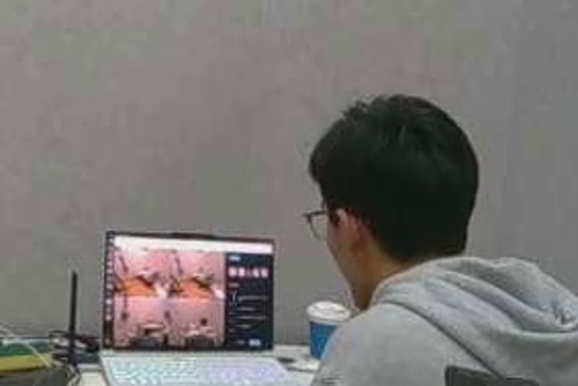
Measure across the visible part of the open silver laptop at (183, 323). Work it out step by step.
True span ≈ 34.1 cm
Edge pixels: (103, 323), (272, 323)
Span in the image = 272 - 103 = 169 px
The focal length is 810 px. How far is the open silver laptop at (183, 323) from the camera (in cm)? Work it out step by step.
Distance = focal length × true span / span in the image = 810 × 34.1 / 169 = 163.4 cm
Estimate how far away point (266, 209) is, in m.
1.796
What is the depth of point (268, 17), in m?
1.749
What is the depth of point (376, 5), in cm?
179.1
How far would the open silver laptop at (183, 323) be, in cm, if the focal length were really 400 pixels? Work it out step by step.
Distance = focal length × true span / span in the image = 400 × 34.1 / 169 = 80.7 cm
